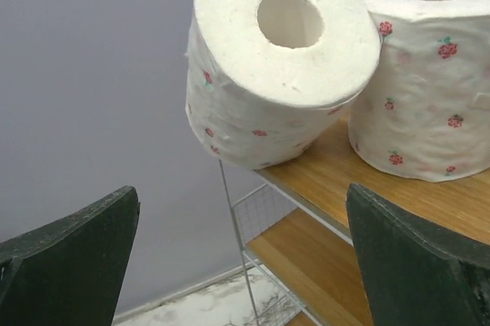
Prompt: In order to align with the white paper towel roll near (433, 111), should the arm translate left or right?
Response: right

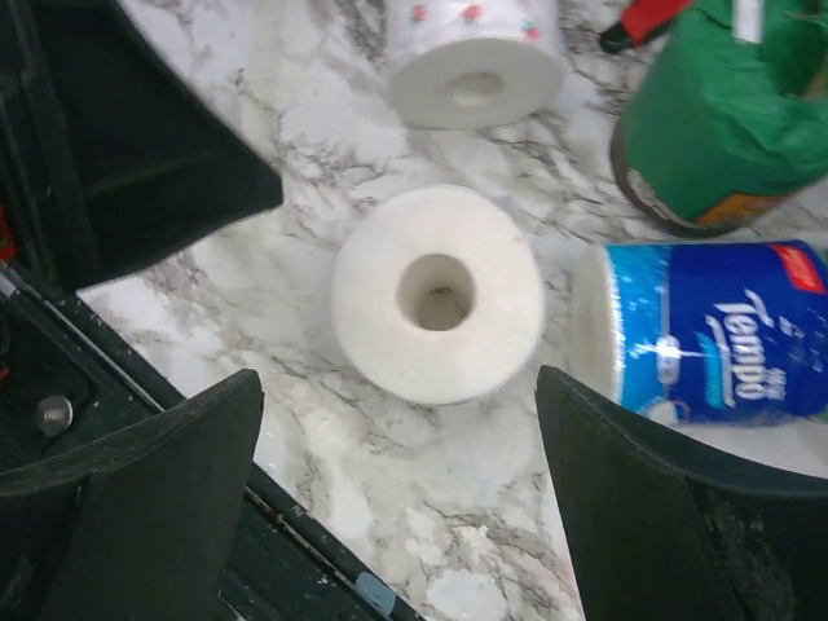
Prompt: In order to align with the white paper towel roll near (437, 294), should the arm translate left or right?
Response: right

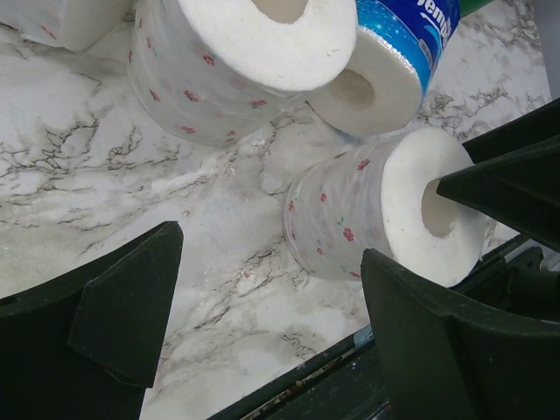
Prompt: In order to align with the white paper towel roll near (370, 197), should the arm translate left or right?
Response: right

